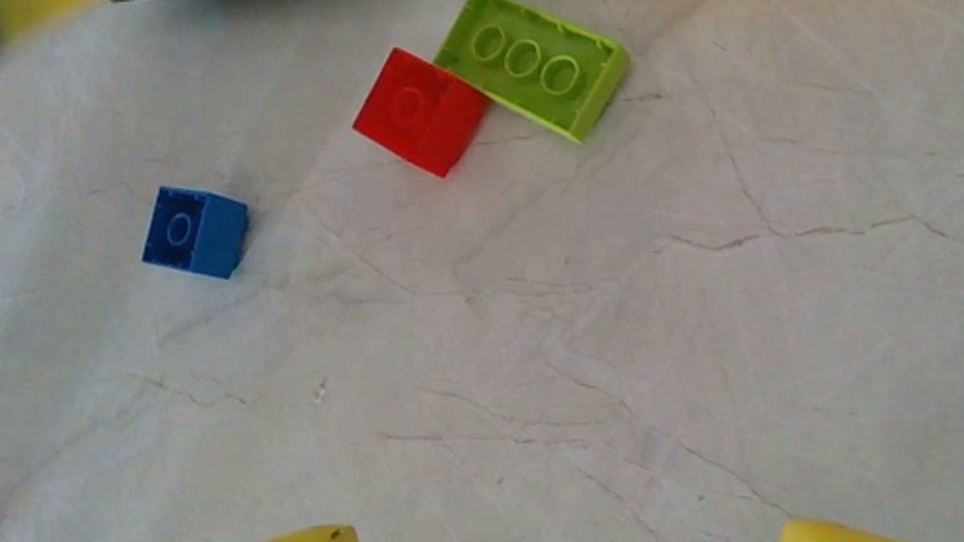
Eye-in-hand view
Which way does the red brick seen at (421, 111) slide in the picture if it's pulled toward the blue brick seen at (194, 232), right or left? left
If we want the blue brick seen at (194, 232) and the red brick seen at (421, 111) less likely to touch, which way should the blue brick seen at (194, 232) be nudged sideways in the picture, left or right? left
